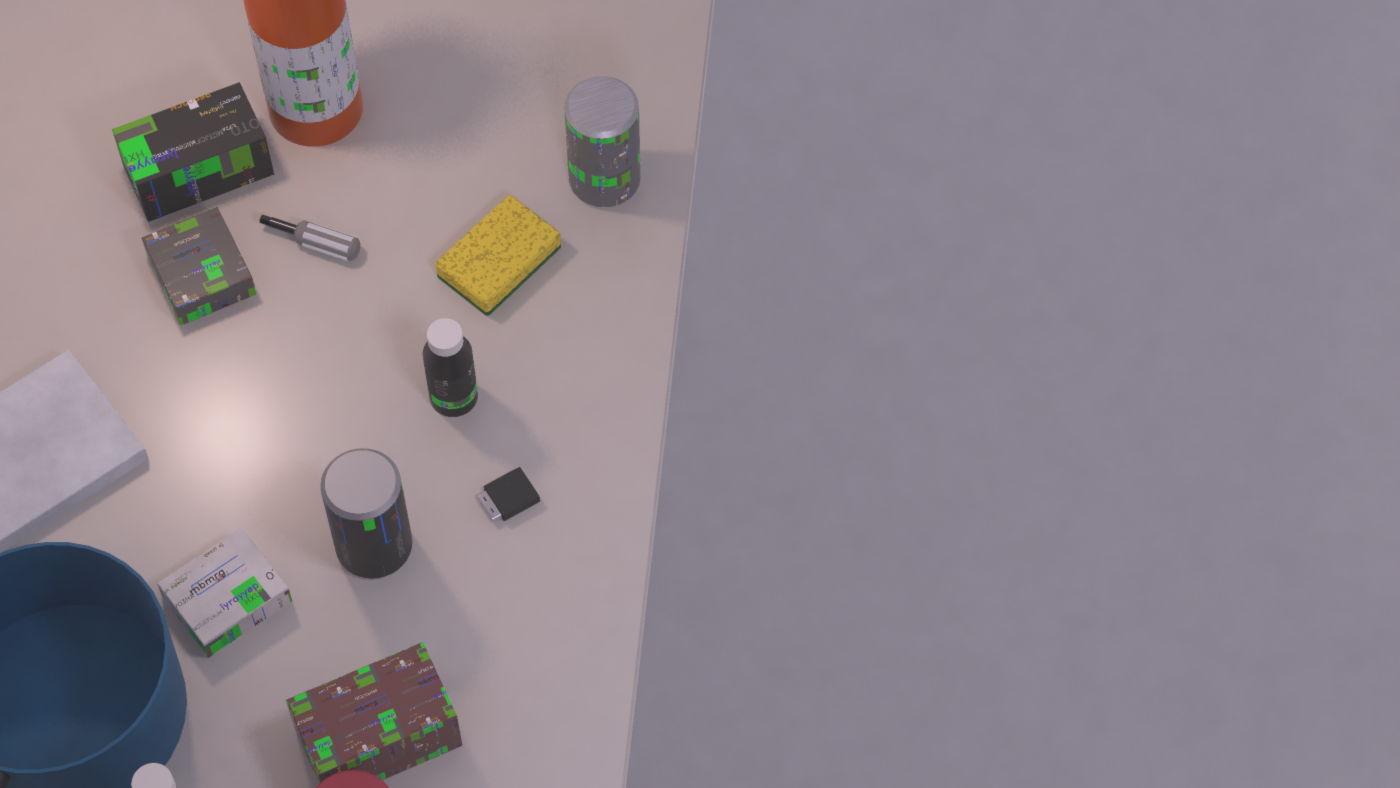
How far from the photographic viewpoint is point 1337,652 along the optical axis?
3.369m

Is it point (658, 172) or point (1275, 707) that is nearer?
point (658, 172)

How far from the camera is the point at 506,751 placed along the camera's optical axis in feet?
7.728

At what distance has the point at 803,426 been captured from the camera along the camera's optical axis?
11.511 ft

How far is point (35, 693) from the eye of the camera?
2.373 metres

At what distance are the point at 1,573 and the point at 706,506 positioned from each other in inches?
49.78

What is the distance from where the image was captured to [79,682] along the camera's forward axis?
2378 millimetres

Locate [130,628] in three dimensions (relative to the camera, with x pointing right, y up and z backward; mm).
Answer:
(-479, -197, -2402)

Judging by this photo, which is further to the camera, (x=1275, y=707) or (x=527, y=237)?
(x=1275, y=707)

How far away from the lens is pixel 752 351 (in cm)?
355.9

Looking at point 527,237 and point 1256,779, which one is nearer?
point 527,237

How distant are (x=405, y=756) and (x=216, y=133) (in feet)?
2.023

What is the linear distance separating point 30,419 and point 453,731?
482mm

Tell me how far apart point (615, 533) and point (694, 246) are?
4.007 feet

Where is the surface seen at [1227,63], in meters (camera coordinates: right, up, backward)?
(0.697, 0.437, -3.772)

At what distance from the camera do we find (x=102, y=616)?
7.896ft

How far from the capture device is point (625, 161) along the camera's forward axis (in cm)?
254.9
